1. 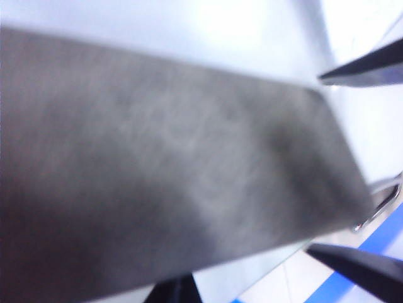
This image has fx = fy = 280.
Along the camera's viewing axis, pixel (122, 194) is 114 mm out.
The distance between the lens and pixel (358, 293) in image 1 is 230 mm.
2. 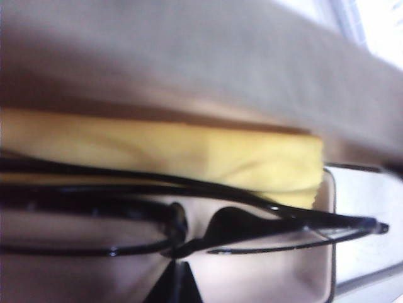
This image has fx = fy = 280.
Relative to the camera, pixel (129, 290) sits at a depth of 114 mm.
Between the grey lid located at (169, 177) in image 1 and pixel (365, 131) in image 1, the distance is 162 mm.
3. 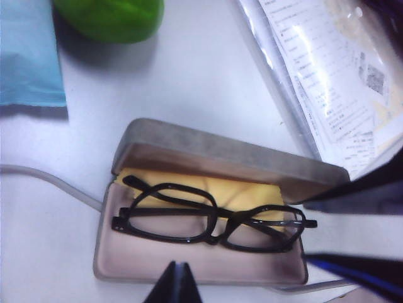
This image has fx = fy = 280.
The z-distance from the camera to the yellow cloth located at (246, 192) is 205 mm.
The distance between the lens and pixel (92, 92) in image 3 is 210 mm.
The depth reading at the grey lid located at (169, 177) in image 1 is 124 mm.
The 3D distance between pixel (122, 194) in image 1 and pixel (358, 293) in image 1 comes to 217 mm.
